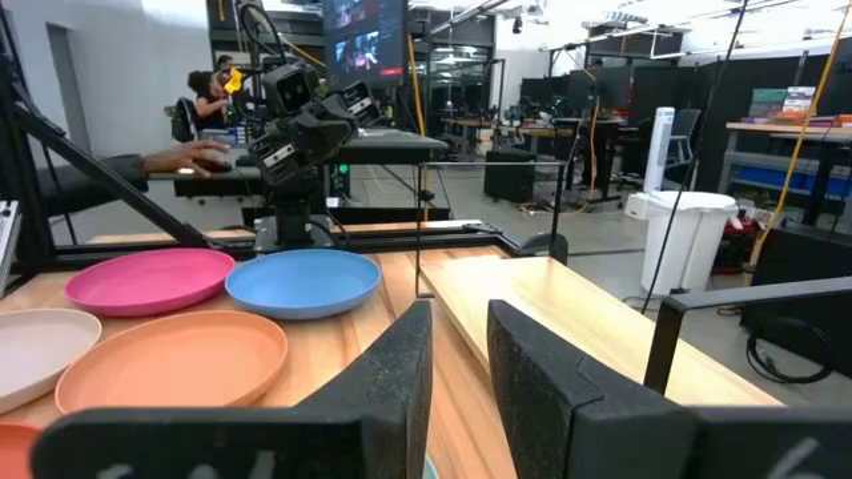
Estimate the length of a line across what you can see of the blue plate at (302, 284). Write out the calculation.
Real span ≈ 19.1 cm
Opposite edges: (225, 284), (377, 284)
Apparent span = 377 − 225 = 152 px
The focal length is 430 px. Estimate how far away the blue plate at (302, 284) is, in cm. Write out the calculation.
Depth = focal length × real span ÷ apparent span = 430 × 19.1 ÷ 152 = 54.0 cm
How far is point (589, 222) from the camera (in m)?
3.742
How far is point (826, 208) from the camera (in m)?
2.638
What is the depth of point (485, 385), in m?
0.410
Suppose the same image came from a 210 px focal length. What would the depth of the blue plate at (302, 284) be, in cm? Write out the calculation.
Depth = focal length × real span ÷ apparent span = 210 × 19.1 ÷ 152 = 26.4 cm
